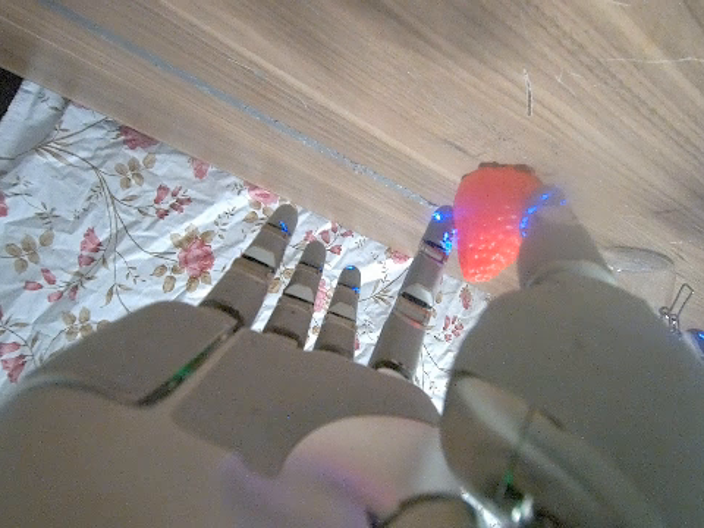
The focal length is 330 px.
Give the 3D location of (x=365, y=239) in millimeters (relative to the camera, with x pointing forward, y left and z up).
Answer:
(649, -29, 43)

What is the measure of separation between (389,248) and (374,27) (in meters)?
0.483

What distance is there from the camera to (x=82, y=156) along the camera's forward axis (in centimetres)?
52.8

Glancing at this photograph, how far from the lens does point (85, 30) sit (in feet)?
1.022

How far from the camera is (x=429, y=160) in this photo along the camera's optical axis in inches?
12.05

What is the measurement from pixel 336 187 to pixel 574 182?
11.04 inches

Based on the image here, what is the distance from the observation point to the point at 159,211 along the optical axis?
0.551m

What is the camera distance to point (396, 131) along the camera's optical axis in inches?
11.12

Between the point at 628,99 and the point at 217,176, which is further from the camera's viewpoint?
the point at 217,176

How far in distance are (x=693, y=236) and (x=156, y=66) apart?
50.4cm

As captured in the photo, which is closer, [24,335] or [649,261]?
[649,261]

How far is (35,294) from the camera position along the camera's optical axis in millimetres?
502

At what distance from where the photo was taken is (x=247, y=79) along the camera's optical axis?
292 millimetres

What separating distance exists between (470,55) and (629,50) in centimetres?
7.5

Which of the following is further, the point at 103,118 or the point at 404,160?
the point at 103,118

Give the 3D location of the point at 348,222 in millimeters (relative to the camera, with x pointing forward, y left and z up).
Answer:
(587, 5, 68)

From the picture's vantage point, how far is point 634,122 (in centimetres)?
18.8
